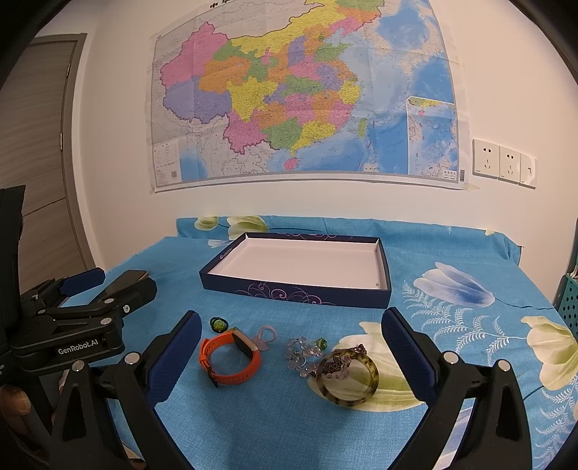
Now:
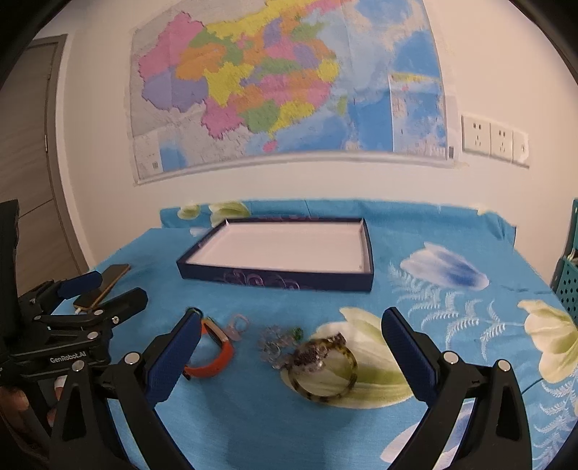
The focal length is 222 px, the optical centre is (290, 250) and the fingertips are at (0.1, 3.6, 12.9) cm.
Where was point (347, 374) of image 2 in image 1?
[369, 381]
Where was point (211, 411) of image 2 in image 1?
[236, 414]
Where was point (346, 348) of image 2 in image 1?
[368, 358]
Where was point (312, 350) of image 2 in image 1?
[337, 360]
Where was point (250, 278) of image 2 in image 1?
[274, 292]
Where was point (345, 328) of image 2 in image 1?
[365, 340]
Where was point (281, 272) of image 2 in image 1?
[303, 287]
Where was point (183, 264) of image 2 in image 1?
[205, 274]
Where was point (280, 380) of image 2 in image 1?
[307, 386]
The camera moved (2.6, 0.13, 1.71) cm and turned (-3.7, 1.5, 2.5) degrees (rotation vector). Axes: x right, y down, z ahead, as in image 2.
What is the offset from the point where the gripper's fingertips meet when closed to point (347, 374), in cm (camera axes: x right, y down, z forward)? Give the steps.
Same point in image 1: (369, 381)
Lens distortion: too large to triangulate
Estimated depth ≈ 17.2 cm
Right of the camera ≈ 5.2 cm
Down from the camera ≈ 11.1 cm
From the fingertips = (right, down, depth) − fingertips = (5.2, 11.1, 17.2) − (0.1, 3.6, 12.9) = (5.1, 7.5, 4.3) cm
Would closing now pinch that exact spot? no
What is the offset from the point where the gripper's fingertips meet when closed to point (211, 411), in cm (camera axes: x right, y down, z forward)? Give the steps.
Same point in image 1: (236, 414)
Lens distortion: too large to triangulate
Estimated depth ≈ 14.5 cm
Right of the camera ≈ -6.8 cm
Down from the camera ≈ 13.9 cm
From the fingertips = (right, down, depth) − fingertips = (-6.8, 13.9, 14.5) − (0.1, 3.6, 12.9) = (-6.9, 10.3, 1.6) cm
Would closing now pinch that exact spot? no
